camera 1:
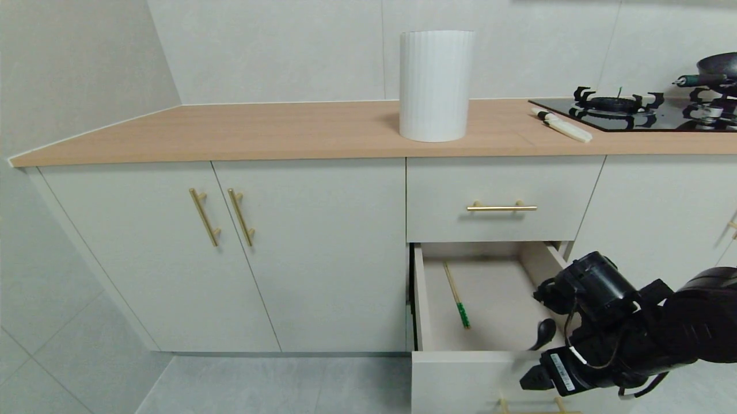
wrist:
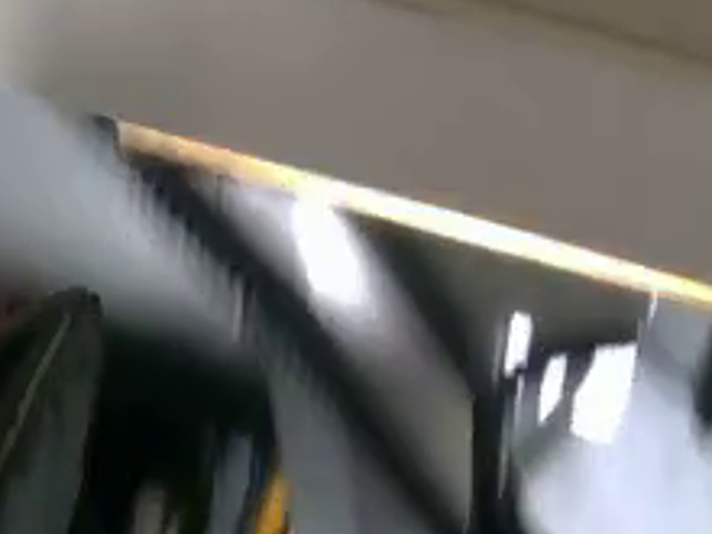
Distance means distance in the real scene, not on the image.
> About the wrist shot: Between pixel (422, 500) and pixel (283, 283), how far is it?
0.114 meters
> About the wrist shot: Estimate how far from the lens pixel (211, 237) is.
0.432 meters
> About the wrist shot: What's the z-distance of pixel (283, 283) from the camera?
0.433 meters
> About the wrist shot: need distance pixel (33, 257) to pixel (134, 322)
0.049 meters
